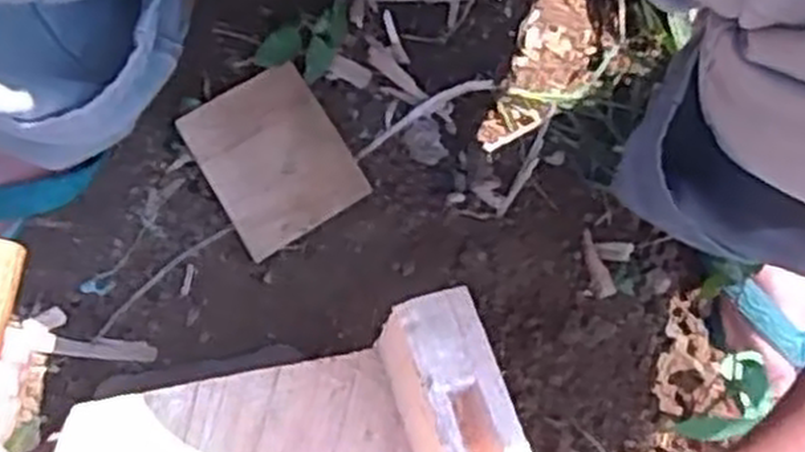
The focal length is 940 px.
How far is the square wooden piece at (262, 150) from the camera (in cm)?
54.5
